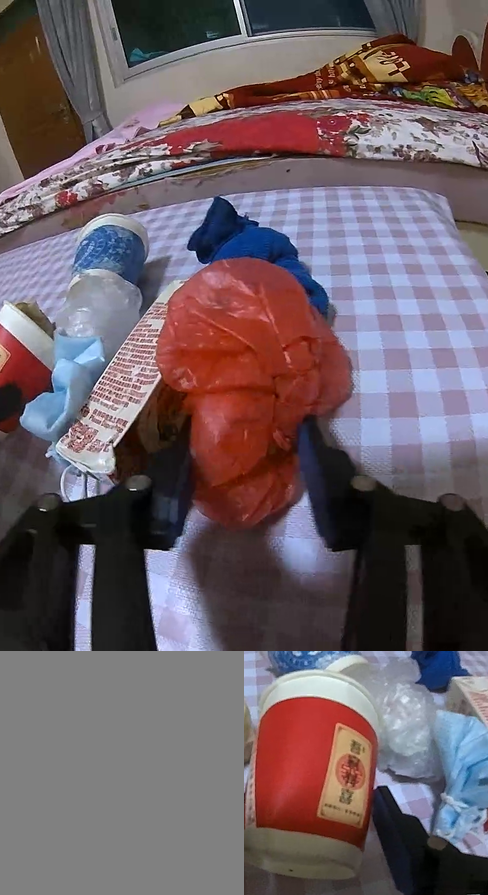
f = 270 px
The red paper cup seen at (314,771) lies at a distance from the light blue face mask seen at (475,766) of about 9.2 cm.
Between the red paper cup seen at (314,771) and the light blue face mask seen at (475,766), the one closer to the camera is the red paper cup.
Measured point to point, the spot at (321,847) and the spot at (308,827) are 0.8 cm apart.
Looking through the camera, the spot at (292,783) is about 9.1 cm away.
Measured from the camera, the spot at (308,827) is 8.8 cm away.
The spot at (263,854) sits 8.5 cm from the camera.
